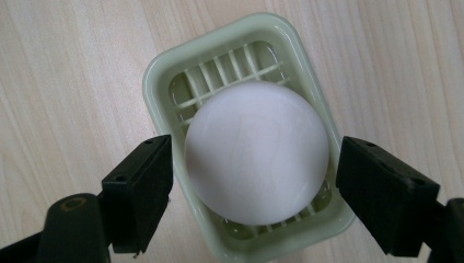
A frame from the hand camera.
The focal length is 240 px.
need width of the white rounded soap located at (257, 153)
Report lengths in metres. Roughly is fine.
Maybe 0.06 m.
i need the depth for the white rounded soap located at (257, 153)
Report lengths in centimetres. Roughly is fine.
10 cm from the camera.
